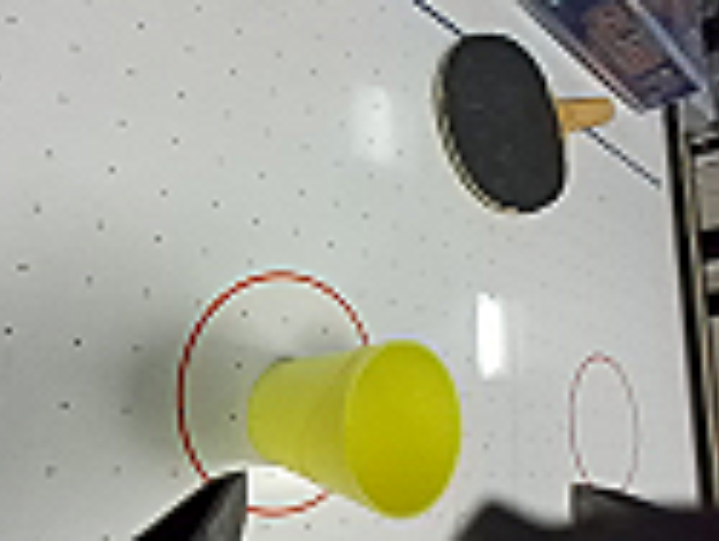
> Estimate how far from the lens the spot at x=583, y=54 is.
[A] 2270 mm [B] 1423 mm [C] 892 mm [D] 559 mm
[D] 559 mm
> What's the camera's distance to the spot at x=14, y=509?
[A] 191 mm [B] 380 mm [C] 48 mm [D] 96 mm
[A] 191 mm
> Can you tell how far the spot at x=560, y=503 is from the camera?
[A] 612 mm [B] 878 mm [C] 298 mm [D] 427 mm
[D] 427 mm
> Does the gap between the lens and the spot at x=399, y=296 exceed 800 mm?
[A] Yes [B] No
[B] No
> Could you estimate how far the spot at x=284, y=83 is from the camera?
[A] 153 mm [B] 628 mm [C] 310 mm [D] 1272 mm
[C] 310 mm
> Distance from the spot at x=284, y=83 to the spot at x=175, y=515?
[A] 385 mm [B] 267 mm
[B] 267 mm
